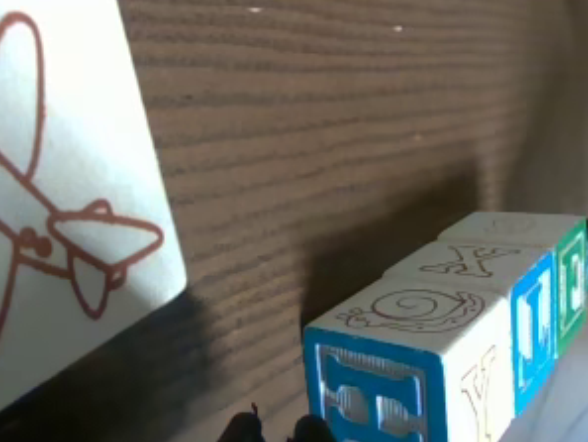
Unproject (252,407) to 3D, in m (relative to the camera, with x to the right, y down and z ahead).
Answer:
(-0.008, 0.034, 0.116)

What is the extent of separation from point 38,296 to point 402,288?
0.326 ft

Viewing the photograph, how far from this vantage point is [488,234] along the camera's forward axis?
165 millimetres

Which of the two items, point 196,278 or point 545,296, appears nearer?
point 196,278

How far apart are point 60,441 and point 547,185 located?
0.209 metres

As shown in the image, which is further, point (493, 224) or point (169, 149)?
point (493, 224)

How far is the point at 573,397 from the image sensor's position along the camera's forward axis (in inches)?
11.55

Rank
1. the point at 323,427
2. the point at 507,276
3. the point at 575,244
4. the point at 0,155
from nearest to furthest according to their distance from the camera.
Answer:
the point at 0,155 < the point at 323,427 < the point at 507,276 < the point at 575,244

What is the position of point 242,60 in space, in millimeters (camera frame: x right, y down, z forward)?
(-9, -27, 109)

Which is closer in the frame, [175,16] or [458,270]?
[175,16]

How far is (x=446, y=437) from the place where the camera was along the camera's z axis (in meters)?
0.111

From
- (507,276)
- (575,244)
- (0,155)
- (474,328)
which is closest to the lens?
(0,155)

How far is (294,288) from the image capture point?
12.4 centimetres

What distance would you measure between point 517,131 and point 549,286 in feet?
0.269

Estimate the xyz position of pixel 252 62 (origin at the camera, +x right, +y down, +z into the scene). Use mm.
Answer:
(-7, -27, 111)

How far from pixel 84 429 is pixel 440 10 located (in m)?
0.133

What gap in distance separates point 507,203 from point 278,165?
4.74 inches

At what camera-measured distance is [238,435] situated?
0.084 metres

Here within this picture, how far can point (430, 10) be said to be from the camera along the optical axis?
162 mm

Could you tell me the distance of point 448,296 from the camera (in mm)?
130

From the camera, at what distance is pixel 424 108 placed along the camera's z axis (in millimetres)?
163

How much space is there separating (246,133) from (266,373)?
0.144ft

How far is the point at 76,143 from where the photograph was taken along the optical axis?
0.165 ft
